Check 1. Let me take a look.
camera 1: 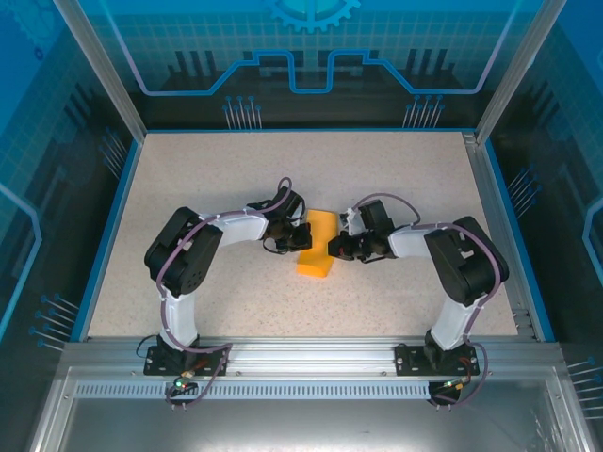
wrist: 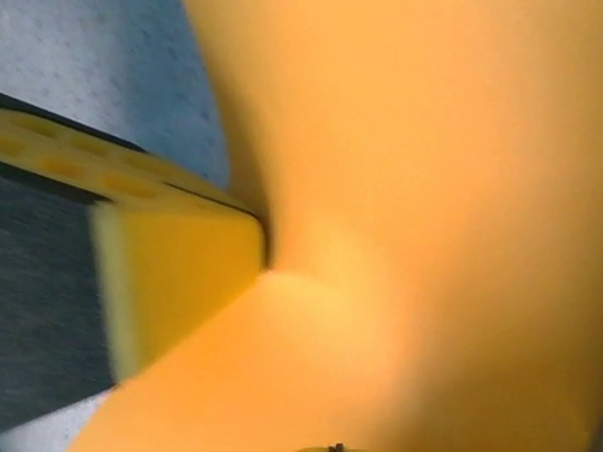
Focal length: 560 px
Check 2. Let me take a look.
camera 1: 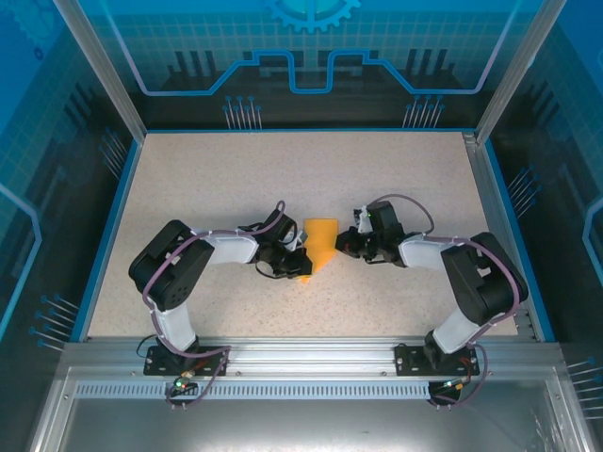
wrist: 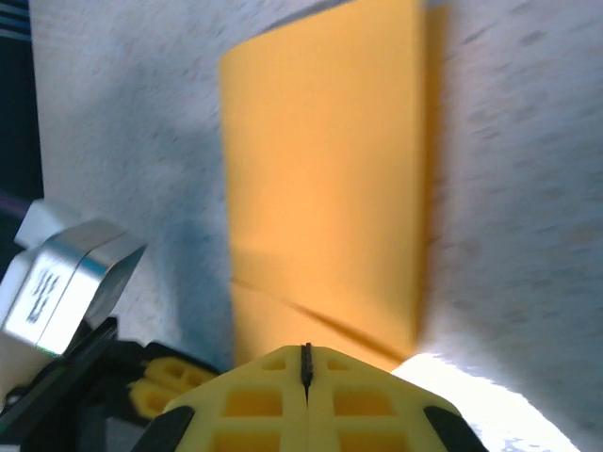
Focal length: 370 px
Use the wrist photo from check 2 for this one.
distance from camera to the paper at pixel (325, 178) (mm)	125
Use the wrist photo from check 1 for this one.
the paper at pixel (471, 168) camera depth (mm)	82
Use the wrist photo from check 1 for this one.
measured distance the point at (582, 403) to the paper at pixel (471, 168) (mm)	36
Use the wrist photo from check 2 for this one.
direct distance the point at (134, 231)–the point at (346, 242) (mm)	218
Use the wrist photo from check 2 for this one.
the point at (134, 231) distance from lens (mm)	284
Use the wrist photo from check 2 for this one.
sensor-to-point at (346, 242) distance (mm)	122
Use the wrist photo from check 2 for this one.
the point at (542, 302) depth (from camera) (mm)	85
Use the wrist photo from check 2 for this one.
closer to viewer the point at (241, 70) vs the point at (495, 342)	point at (495, 342)
